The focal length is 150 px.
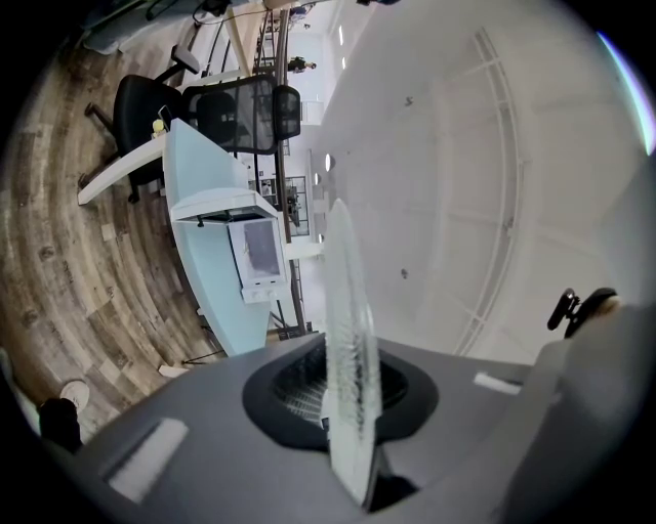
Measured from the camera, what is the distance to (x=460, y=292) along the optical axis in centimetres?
211.9

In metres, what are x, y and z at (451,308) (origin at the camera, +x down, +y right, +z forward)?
(0.901, 2.164, 2.306)

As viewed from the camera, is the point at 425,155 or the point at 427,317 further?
the point at 427,317

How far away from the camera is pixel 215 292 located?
1.587ft

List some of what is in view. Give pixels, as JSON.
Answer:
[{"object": "turntable plate", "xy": [347, 308]}]

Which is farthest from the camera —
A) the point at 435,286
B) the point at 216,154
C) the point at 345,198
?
the point at 345,198

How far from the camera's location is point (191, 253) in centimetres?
36.9

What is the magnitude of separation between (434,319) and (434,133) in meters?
3.570

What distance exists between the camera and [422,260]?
9.598 feet

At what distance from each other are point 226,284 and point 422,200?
3.320 metres

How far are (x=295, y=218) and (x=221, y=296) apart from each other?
23.579 ft

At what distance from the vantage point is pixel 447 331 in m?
2.386

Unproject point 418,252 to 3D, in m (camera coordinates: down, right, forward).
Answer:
(-0.141, 1.841, 3.012)

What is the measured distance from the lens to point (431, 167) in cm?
229.0

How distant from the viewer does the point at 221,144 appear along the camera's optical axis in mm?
645

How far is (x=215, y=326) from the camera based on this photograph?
0.472 m

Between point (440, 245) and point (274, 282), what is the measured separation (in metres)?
2.865

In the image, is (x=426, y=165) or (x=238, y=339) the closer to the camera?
(x=238, y=339)
